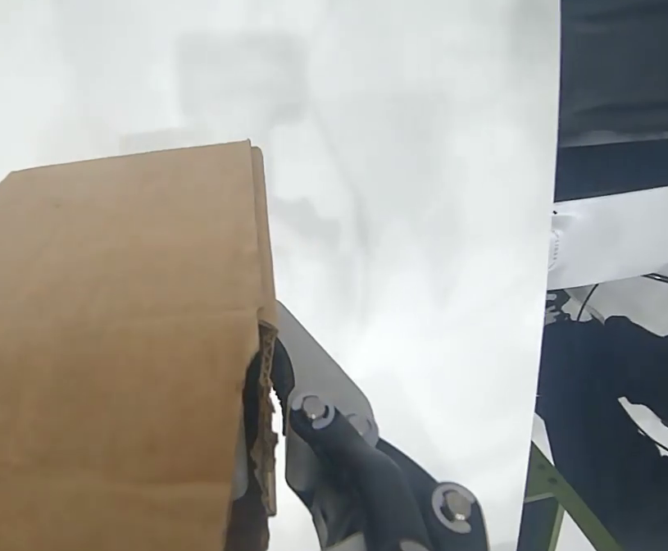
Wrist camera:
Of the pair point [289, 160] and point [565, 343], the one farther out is point [565, 343].
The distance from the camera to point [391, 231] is 258 millimeters.
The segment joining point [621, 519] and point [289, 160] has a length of 745 millimeters.
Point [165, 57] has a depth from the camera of 198 millimeters.
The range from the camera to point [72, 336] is 55 millimeters.
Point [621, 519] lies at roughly 616 millimeters from the camera.
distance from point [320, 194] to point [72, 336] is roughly 196 millimeters
